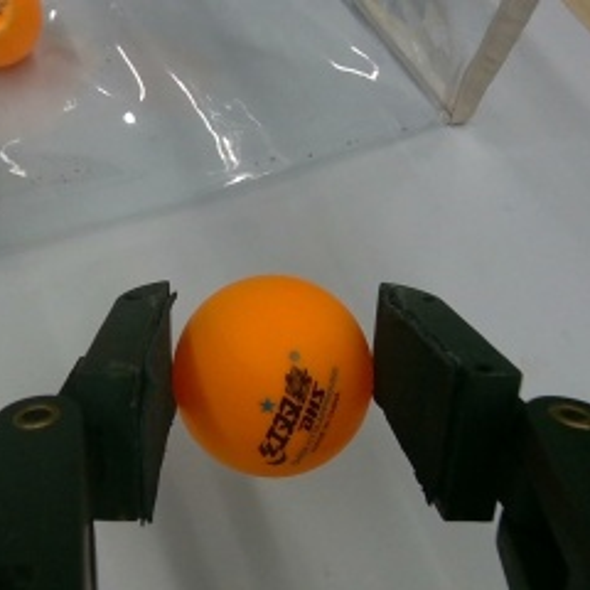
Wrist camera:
Can I get the width of the orange ping-pong ball?
About 1.2 inches, judging by the image.
hey which is further back, the orange ping-pong ball or the container
The container sits farther back.
Tell me the distance between the orange ping-pong ball @ x=274, y=369 and the container @ x=141, y=121.
Just about 5.9 inches.
